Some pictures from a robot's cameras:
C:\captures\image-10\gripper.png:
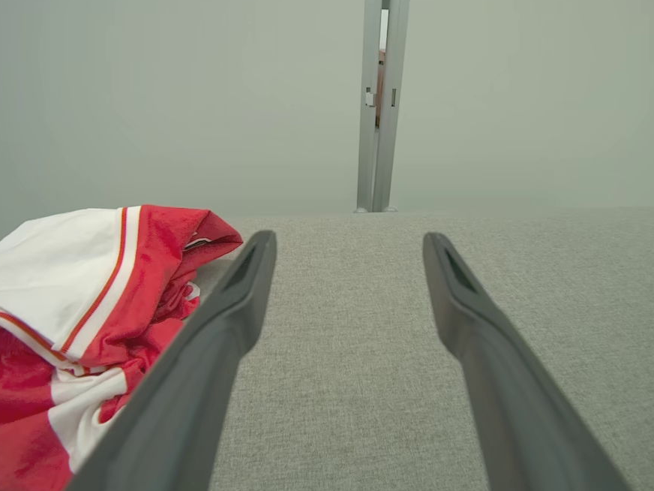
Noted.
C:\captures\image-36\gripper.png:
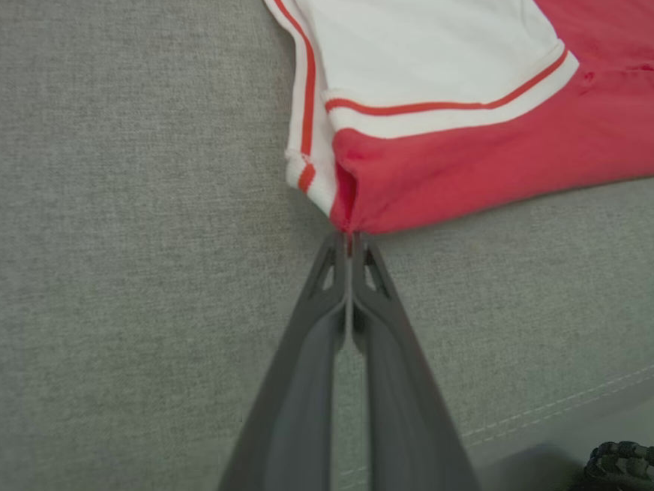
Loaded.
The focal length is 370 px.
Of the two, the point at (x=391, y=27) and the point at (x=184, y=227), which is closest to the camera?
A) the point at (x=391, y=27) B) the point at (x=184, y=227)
B
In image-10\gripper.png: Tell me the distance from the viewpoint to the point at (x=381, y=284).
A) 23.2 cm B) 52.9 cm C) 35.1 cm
C
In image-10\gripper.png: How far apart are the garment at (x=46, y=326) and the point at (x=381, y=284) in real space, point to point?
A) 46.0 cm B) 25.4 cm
B
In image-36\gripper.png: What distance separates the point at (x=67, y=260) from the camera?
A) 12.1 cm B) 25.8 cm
A
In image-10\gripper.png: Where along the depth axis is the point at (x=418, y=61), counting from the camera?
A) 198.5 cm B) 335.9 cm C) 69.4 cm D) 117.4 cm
C
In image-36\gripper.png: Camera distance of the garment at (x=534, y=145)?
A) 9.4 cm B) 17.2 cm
B
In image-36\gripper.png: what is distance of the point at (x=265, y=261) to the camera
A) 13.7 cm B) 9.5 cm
A
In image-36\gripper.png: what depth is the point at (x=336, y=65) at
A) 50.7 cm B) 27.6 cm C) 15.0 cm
C
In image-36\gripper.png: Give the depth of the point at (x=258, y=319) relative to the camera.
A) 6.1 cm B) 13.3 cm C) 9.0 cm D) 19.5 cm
B
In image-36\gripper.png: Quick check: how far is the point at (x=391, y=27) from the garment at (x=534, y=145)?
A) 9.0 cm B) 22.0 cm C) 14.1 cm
A
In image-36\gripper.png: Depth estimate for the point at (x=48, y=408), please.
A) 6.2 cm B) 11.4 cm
B
